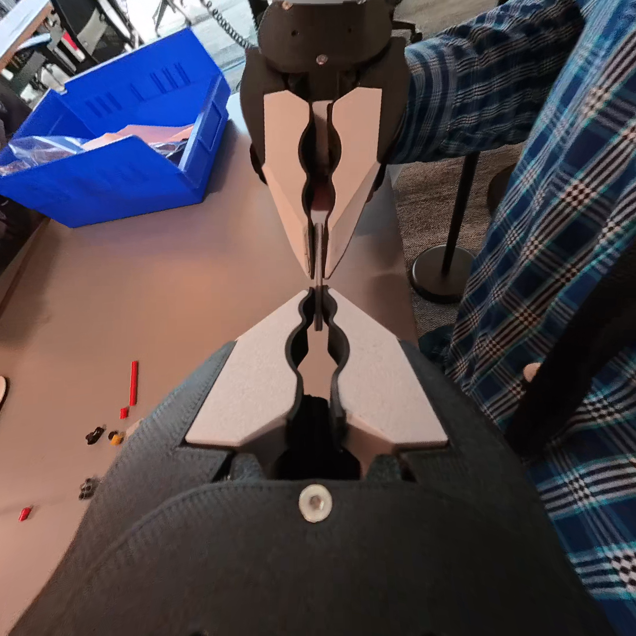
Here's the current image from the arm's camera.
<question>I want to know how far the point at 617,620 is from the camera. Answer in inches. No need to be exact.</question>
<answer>~3 inches.</answer>
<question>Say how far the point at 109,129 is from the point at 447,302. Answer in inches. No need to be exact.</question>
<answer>~39 inches.</answer>
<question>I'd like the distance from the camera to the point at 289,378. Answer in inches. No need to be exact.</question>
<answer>~3 inches.</answer>
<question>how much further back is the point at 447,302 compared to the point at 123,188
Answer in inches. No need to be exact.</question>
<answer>~24 inches.</answer>
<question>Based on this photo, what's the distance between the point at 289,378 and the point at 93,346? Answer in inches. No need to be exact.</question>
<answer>~14 inches.</answer>
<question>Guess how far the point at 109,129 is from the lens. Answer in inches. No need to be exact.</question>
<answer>~19 inches.</answer>
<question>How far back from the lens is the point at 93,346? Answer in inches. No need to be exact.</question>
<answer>~13 inches.</answer>
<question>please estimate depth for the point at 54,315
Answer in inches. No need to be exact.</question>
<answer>~14 inches.</answer>
